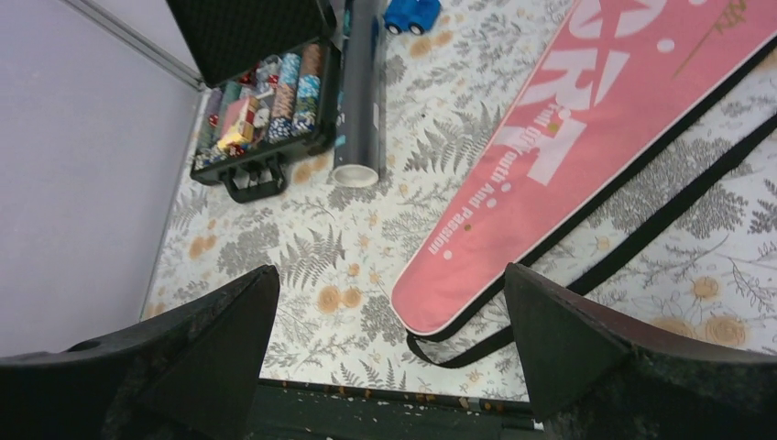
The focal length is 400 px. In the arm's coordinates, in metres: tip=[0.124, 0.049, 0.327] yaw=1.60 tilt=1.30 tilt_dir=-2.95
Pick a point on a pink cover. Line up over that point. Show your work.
Pink cover: pixel (640, 55)
Where the gripper would land: (549, 342)
Error right in the picture ≈ 0.142 m
Error up in the picture ≈ 0.286 m
Picture right, in the arm's axes = (cos(yaw), sin(yaw)) = (cos(1.60), sin(1.60)) = (-0.029, 1.000)
Picture up, in the arm's axes = (-sin(yaw), cos(yaw)) = (-1.000, -0.029)
Move = error right · picture right + error up · picture up = 0.142 · (-0.029, 1.000) + 0.286 · (-1.000, -0.029) = (-0.290, 0.134) m
Goal = tip + move = (0.124, 0.049) + (-0.290, 0.134) = (-0.166, 0.183) m
Distance to move = √((-0.290)² + 0.134²) = 0.319 m
Lined up before the move (within 0.02 m)? 0.319 ≥ 0.02, so no
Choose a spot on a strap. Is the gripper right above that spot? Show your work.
Strap: pixel (667, 214)
Where the gripper would land: (549, 342)
Error right in the picture ≈ 0.130 m
Error up in the picture ≈ 0.115 m
Picture right, in the arm's axes = (cos(yaw), sin(yaw)) = (cos(1.60), sin(1.60)) = (-0.029, 1.000)
Picture up, in the arm's axes = (-sin(yaw), cos(yaw)) = (-1.000, -0.029)
Move = error right · picture right + error up · picture up = 0.130 · (-0.029, 1.000) + 0.115 · (-1.000, -0.029) = (-0.119, 0.127) m
Goal = tip + move = (0.124, 0.049) + (-0.119, 0.127) = (0.005, 0.176) m
Distance to move = √((-0.119)² + 0.127²) = 0.174 m
Lined up (within 0.02 m)? 0.174 ≥ 0.02, so no
